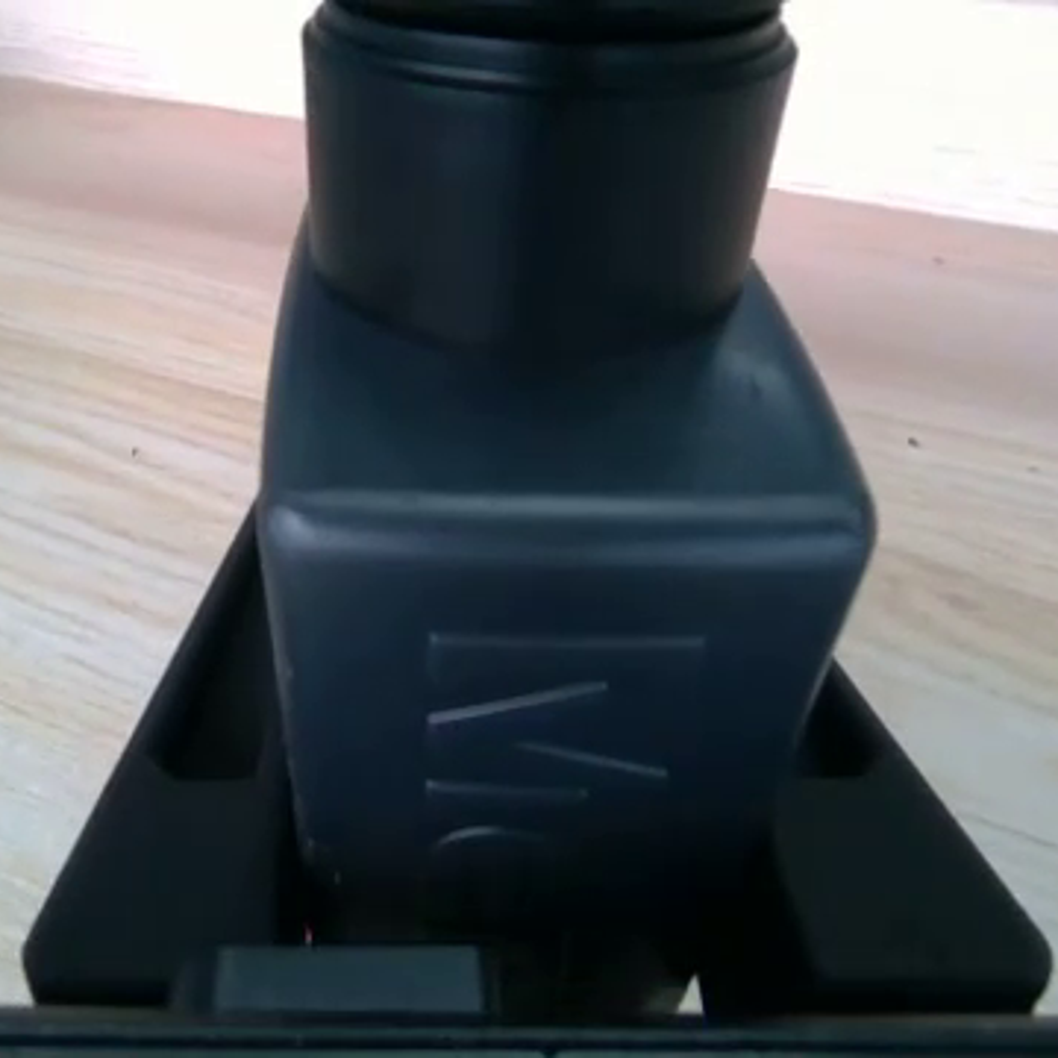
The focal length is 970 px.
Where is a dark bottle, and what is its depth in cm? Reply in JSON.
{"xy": [568, 530], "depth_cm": 5.6}
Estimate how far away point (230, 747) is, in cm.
8.7
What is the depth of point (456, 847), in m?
0.07
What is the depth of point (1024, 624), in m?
0.20
